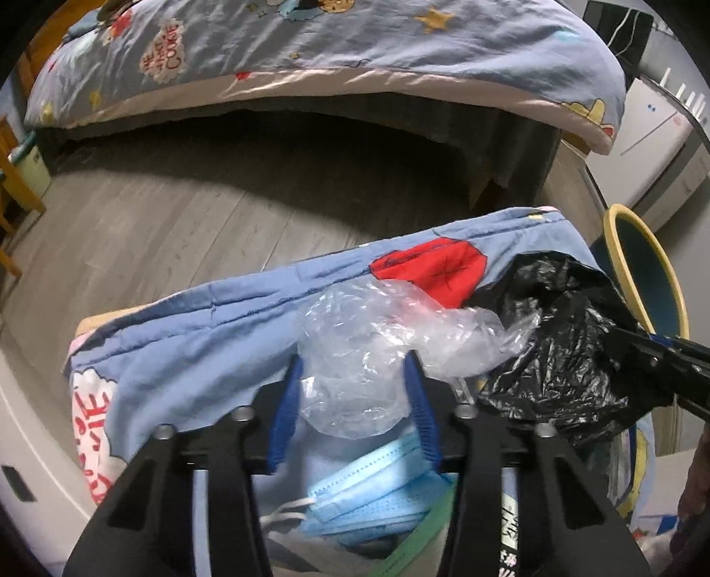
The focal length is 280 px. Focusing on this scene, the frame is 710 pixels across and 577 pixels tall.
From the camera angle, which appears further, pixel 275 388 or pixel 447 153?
pixel 447 153

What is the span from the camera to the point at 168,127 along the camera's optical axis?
61.6cm

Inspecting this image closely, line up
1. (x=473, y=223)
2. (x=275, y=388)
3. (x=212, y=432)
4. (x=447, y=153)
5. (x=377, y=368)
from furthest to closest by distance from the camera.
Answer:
1. (x=447, y=153)
2. (x=473, y=223)
3. (x=377, y=368)
4. (x=275, y=388)
5. (x=212, y=432)

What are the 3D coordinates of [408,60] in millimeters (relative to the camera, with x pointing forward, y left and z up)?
(266, -70, 303)

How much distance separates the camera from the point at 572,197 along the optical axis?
0.690m

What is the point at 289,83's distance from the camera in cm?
33.3

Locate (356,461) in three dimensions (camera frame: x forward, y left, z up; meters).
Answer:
(0.122, -0.001, -0.089)

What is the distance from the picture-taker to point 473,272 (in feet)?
0.619

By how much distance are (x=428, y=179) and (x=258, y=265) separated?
416 mm

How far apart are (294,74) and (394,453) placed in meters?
0.475

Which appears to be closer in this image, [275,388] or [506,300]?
[275,388]

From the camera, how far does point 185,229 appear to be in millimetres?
467

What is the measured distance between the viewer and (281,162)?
1.843 ft

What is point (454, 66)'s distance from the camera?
247mm

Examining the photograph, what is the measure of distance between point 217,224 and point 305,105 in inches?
11.00

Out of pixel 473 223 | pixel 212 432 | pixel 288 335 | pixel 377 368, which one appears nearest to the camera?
pixel 212 432

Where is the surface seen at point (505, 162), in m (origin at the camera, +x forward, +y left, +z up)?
(0.384, -0.255, 0.215)

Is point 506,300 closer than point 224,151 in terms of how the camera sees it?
Yes

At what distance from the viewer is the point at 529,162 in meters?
0.375

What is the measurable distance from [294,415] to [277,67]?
1.554ft

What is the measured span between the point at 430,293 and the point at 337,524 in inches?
5.79

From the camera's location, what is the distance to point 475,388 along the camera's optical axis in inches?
5.94
